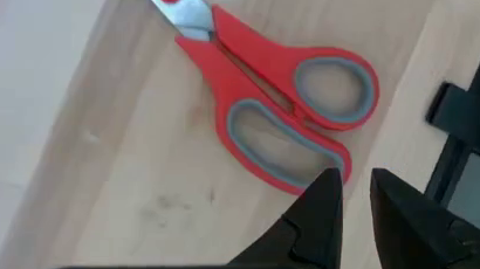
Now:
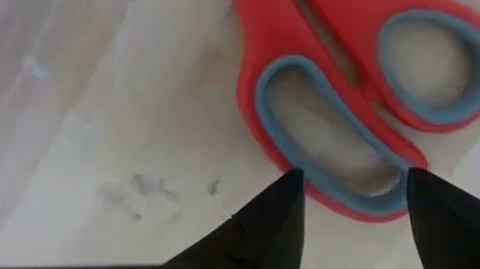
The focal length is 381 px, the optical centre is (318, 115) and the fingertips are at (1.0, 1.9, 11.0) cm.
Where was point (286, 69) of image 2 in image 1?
[243, 109]
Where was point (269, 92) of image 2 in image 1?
[235, 126]
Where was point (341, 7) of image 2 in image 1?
[268, 66]
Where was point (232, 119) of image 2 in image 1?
[215, 148]
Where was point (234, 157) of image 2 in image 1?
[221, 172]
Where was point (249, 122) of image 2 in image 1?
[229, 147]
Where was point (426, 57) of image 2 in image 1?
[329, 84]
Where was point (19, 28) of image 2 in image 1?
[79, 115]
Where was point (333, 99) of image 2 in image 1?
[277, 123]
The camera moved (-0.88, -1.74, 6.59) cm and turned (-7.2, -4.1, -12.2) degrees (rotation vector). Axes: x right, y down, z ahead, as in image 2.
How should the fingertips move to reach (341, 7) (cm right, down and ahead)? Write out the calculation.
In image 1: (268, 66)
Lens distortion: small
With the camera's turn undone = (268, 66) rotated by (7.2, 4.1, 12.2) degrees = (311, 10)
Shift in x = 311 - 341 = -30 px
Pixels from centre = 311 - 318 = -7 px
Depth = (focal length × move right - pixels from centre × move ahead) / shift = (381 × (-0.88) - (-7) × 6.59) / (-30) = (-335.28 - (-46.13)) / (-30) = -289.15 / (-30) = 9.6 cm
Right of the camera = (x - centre x) × depth / focal length = (341 - 318) × 9.6 / 381 = 0.6 cm
Down from the camera = (y - centre y) × depth / focal length = (7 - 115) × 9.6 / 381 = -2.7 cm
From the fingertips = (right, down, depth) - fingertips = (0.6, -2.7, 9.6) - (1.0, 1.9, 11.0) = (-0.4, -4.6, -1.4) cm
Between the fingers? no
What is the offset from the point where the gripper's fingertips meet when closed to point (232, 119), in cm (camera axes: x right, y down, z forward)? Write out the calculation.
In image 1: (215, 148)
Lens distortion: small
With the camera's turn undone = (215, 148) rotated by (7.2, 4.1, 12.2) degrees = (244, 81)
Shift in y = 81 - 119 = -38 px
Pixels from centre = 81 - 115 = -34 px
Depth = (focal length × move down - pixels from centre × move ahead) / shift = (381 × (-1.74) - (-34) × 6.59) / (-38) = (-662.94 - (-224.06)) / (-38) = -438.88 / (-38) = 11.5 cm
Right of the camera = (x - centre x) × depth / focal length = (232 - 318) × 11.5 / 381 = -2.6 cm
Down from the camera = (y - centre y) × depth / focal length = (119 - 115) × 11.5 / 381 = 0.1 cm
From the fingertips = (right, down, depth) - fingertips = (-2.6, 0.1, 11.5) - (1.0, 1.9, 11.0) = (-3.6, -1.8, 0.5) cm
Between the fingers? maybe
